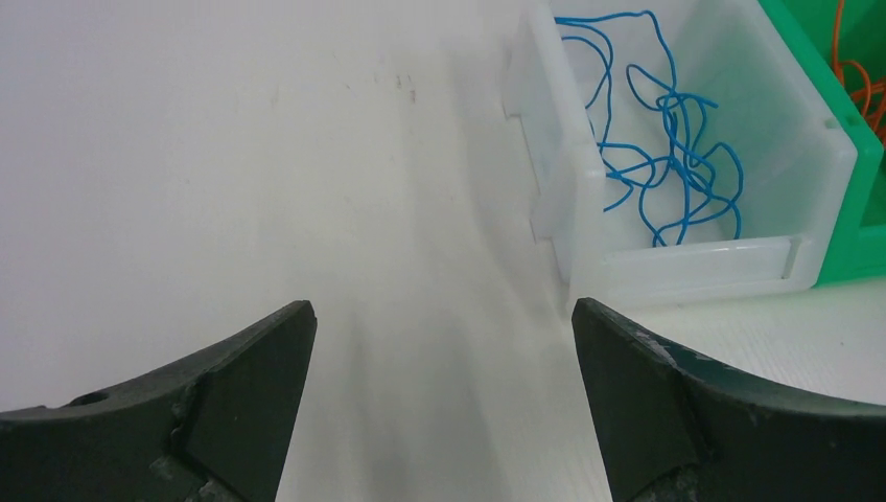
Exercise: find the lateral displacement from the fingertips to the adjoining green plastic bin at 847,267. Reply in plain English.
Answer: Measured left/right from the fingertips, the adjoining green plastic bin at 847,267 sits 19.1 centimeters right.
From the wrist camera, does the white bin at 740,68 show up left or right of the gripper? Reply in plain English.
Answer: Aligning the TCP with the white bin at 740,68 requires a shift to the right.
Tell me whether the jaws would still fall short of the adjoining green plastic bin at 847,267 once pushed 2 centimeters along their axis.
Answer: yes
Advance the TCP 7 centimeters along its approach direction: would it remain short of the white bin at 740,68?
Answer: yes
